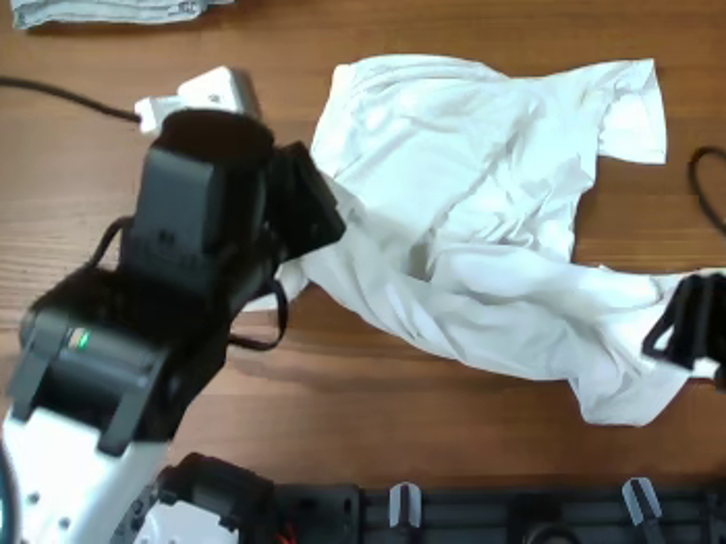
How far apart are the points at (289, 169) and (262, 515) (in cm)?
27.7
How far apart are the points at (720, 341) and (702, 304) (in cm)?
3.8
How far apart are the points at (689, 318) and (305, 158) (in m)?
0.287
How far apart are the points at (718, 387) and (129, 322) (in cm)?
47.1
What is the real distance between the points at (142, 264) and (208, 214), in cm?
4.8
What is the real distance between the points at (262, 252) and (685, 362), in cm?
29.9
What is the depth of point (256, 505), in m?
0.686
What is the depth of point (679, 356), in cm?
65.7
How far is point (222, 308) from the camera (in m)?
0.491
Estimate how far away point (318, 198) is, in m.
0.597
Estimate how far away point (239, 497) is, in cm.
68.4
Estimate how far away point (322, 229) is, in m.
0.605
